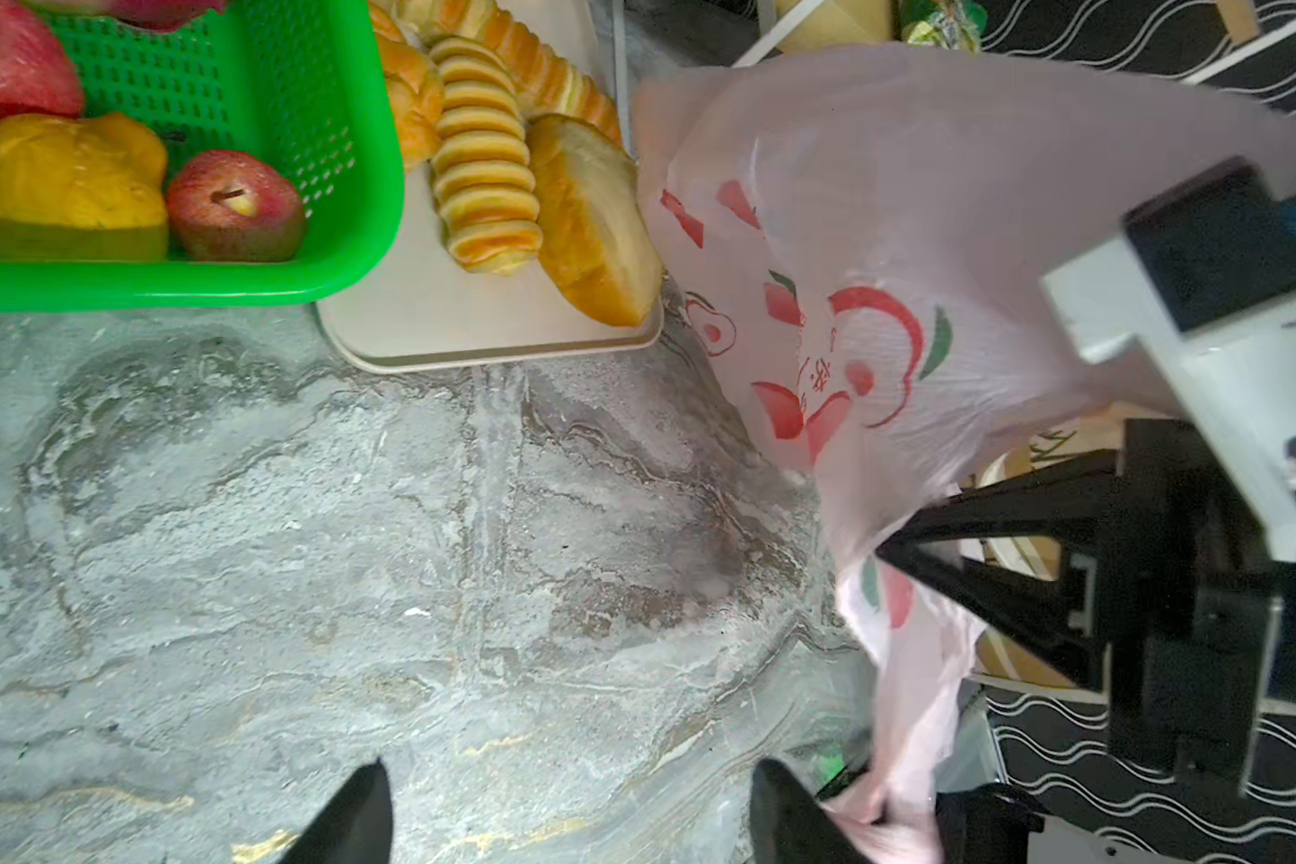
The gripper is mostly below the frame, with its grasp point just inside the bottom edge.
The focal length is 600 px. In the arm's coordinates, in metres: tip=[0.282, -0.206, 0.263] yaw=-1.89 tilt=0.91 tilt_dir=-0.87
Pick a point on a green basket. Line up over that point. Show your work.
Green basket: at (103, 287)
Spot straight below the gripper: (279, 692)
Offset right in the picture ≈ -0.088 m
Offset up in the picture ≈ 0.134 m
Picture right, in the arm's axes = (cos(yaw), sin(yaw)) = (cos(-1.89), sin(-1.89)) = (-0.314, -0.949)
Picture up, in the arm's axes = (-sin(yaw), cos(yaw)) = (0.949, -0.314)
Move = offset right * picture right + offset up * picture up = -0.088 * (-0.314, -0.949) + 0.134 * (0.949, -0.314) = (0.155, 0.041) m
Goal = tip + move = (0.282, -0.206) + (0.155, 0.041) = (0.437, -0.165) m
Length of the move = sqrt(0.155^2 + 0.041^2) = 0.160 m
Lined up before the move (within 0.02 m)? 0.160 >= 0.02, so no
